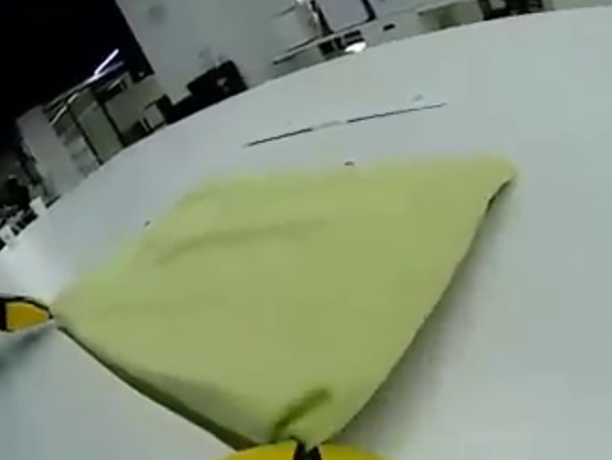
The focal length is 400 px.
Depth reading at the spot at pixel <25, 130>?
=> Estimated at 458.0 cm.
Where along the depth axis is the spot at pixel <577, 98>, counting from the camera?
=> Estimated at 25.8 cm.
Is it more than 40 cm from the camera to the spot at pixel <168, 154>? (Y/N)
=> Y.
Report the point-to-point distance between the spot at pixel <577, 98> and the spot at pixel <57, 121>.
=> Roughly 627.4 cm.
Give me the depth of the spot at pixel <348, 271>.
=> It's about 18.3 cm away.
